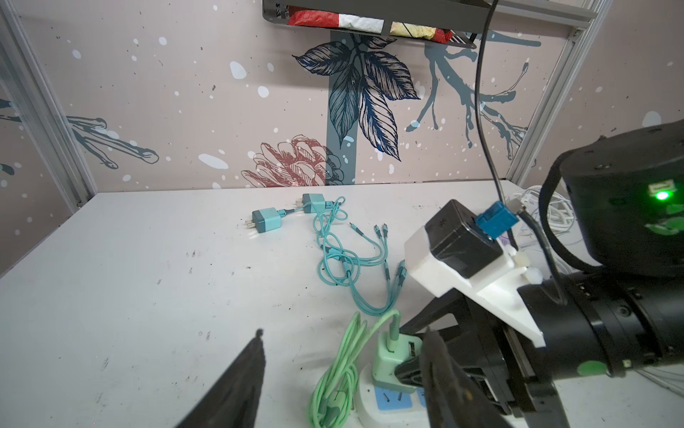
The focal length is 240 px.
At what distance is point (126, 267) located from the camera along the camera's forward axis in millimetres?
362

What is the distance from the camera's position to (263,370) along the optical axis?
96mm

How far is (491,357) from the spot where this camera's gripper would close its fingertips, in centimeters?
11.7

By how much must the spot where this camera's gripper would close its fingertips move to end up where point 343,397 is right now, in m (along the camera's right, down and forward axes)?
(0.003, 0.099, 0.110)

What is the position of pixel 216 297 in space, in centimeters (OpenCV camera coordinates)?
(-17.2, 11.5, 33.3)

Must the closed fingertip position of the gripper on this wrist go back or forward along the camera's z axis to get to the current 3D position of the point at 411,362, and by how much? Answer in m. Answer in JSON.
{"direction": "forward", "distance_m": 0.098}

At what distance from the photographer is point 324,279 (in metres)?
0.372

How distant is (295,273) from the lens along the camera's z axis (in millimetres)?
383

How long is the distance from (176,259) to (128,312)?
0.094 m

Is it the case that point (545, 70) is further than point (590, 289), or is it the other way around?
point (545, 70)

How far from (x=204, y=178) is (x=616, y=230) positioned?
67.9cm

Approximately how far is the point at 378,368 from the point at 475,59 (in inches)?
28.29

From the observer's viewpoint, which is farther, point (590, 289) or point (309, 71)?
point (309, 71)

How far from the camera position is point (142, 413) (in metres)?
0.226

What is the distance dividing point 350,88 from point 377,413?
1.911 ft

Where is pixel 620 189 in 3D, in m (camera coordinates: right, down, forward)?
(0.145, -0.009, 0.124)

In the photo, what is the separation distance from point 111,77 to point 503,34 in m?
0.882

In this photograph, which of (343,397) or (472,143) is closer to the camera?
(343,397)

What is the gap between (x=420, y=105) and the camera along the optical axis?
2.136 feet

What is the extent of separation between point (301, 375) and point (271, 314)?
0.084 m

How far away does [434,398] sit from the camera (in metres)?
0.082

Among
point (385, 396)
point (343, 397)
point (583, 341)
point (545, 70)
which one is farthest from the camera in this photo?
point (545, 70)

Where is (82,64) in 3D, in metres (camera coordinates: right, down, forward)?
(-0.478, -0.251, 0.444)

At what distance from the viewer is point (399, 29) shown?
40.6 centimetres

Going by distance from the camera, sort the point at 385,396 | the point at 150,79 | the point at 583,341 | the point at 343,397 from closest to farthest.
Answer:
the point at 583,341, the point at 343,397, the point at 385,396, the point at 150,79

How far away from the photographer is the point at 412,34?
0.416 m

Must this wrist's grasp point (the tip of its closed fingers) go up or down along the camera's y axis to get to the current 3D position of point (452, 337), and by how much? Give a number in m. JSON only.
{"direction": "down", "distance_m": 0.040}
